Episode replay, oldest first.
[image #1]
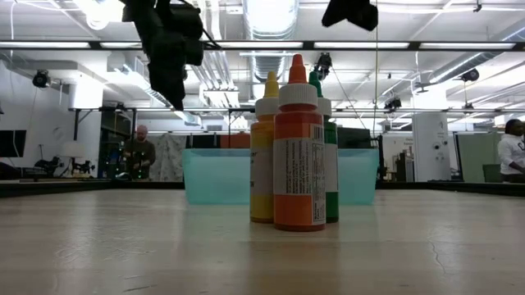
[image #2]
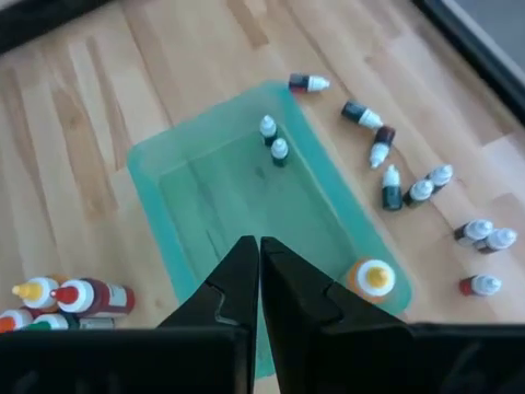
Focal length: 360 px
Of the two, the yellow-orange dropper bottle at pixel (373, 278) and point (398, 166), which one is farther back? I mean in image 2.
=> point (398, 166)
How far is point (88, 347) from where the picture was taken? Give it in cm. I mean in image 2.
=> ~3.3 cm
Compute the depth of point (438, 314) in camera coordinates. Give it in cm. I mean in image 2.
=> ~35.6 cm
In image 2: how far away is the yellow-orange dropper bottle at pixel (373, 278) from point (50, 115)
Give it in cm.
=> ~46.2 cm
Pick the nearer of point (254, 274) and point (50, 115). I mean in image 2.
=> point (254, 274)
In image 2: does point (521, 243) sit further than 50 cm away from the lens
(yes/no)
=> no
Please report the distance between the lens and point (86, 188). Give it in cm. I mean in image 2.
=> ~43.0 cm
